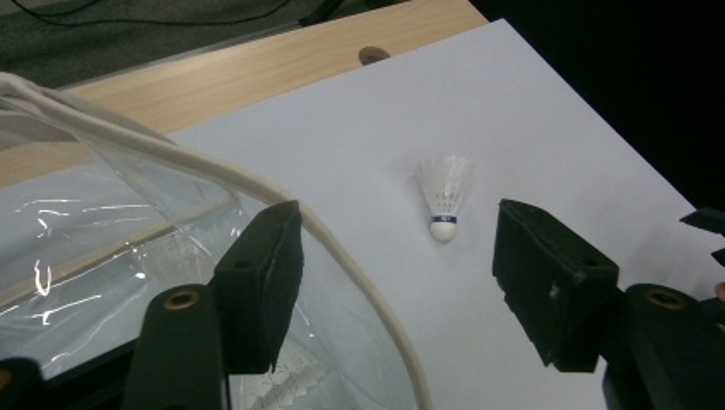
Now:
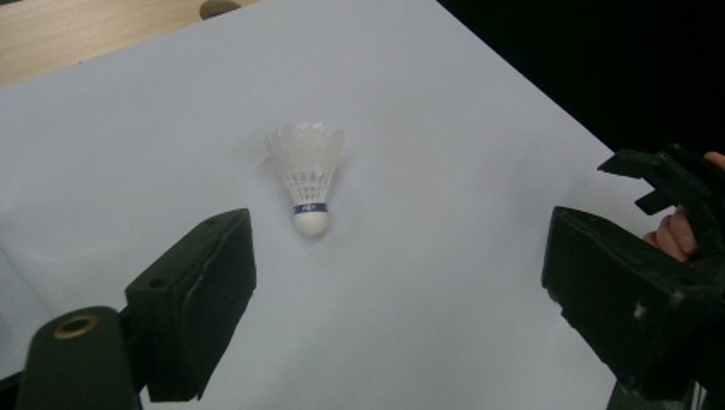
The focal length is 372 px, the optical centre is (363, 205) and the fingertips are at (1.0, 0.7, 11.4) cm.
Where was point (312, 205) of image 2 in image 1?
[447, 217]
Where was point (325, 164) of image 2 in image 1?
[460, 187]
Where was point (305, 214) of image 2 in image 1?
[440, 223]
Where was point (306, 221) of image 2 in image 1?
[441, 228]
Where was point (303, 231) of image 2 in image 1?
[437, 236]
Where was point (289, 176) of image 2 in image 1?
[433, 194]
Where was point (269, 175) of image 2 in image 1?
[411, 189]
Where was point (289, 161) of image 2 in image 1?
[435, 183]
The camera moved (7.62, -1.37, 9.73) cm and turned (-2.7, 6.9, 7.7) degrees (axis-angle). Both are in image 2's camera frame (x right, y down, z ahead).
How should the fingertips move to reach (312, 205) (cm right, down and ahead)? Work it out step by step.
In image 1: (447, 217)
Lens distortion: small
Corrected for the turn = (447, 217) rotated by (2.7, -6.9, -7.7) degrees = (401, 191)
Shift in x = 401 - 312 = 89 px
Pixels from centre = 401 - 363 = 38 px
Depth = (focal length · move right - pixels from centre · move ahead) / shift = (372 · 7.62 - 38 · 9.73) / 89 = (2834.64 - 369.74) / 89 = 2464.9 / 89 = 27.7 cm
Right of the camera = (x - centre x) · depth / focal length = (312 - 363) · 27.7 / 372 = -3.8 cm
Down from the camera = (y - centre y) · depth / focal length = (205 - 205) · 27.7 / 372 = 0.0 cm
Offset = (right, down, depth) - fingertips = (-3.8, 0.0, 27.7) - (1.0, 0.7, 11.4) = (-4.8, -0.7, 16.3) cm
Between the fingers? no
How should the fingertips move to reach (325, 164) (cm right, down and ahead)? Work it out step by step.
In image 1: (460, 187)
Lens distortion: small
Corrected for the turn = (460, 187) rotated by (2.7, -6.9, -7.7) degrees = (409, 160)
Shift in x = 409 - 325 = 84 px
Pixels from centre = 409 - 363 = 46 px
Depth = (focal length · move right - pixels from centre · move ahead) / shift = (372 · 7.62 - 46 · 9.73) / 84 = (2834.64 - 447.58) / 84 = 2387.06 / 84 = 28.4 cm
Right of the camera = (x - centre x) · depth / focal length = (325 - 363) · 28.4 / 372 = -2.9 cm
Down from the camera = (y - centre y) · depth / focal length = (164 - 205) · 28.4 / 372 = -3.1 cm
Offset = (right, down, depth) - fingertips = (-2.9, -3.1, 28.4) - (1.0, 0.7, 11.4) = (-3.9, -3.8, 17.0) cm
Between the fingers? no
